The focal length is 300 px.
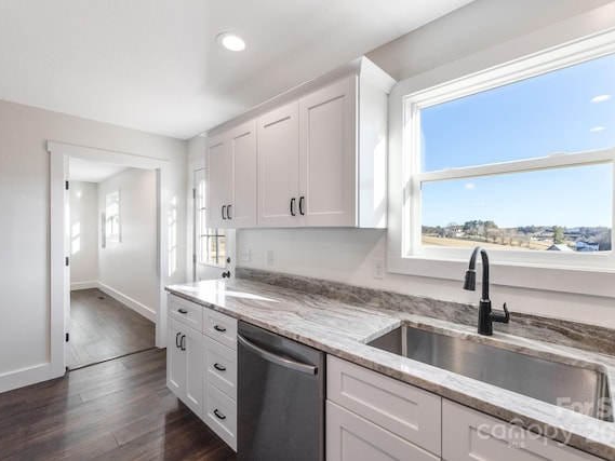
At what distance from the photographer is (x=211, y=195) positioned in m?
2.62

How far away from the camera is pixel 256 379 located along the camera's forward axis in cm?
154

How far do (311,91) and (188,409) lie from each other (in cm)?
242

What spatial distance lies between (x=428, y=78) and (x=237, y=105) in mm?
1750

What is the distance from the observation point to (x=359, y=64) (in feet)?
4.93

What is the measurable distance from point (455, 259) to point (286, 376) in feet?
3.39

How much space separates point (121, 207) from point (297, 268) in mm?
4575

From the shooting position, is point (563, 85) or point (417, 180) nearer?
point (563, 85)

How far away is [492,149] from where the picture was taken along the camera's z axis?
58.6 inches

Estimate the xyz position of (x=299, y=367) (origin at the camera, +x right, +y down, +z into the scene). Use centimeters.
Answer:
(-3, 59, 130)

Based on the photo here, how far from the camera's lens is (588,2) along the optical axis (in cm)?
116

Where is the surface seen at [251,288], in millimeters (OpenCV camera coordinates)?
(-424, 446, 2337)

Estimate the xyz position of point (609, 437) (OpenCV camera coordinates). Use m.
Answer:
(0.70, 0.48, 0.66)

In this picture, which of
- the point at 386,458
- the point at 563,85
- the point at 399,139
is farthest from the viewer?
the point at 399,139

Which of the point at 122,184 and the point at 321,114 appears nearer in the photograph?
the point at 321,114

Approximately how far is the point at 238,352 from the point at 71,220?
6467 mm

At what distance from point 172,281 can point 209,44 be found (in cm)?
271

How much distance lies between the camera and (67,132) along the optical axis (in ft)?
9.71

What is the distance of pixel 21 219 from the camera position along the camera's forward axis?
8.95 ft

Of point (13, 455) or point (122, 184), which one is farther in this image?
point (122, 184)

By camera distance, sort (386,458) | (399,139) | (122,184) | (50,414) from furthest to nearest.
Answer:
1. (122,184)
2. (50,414)
3. (399,139)
4. (386,458)

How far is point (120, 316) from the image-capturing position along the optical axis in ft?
15.3

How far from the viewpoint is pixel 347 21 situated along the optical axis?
1608 millimetres
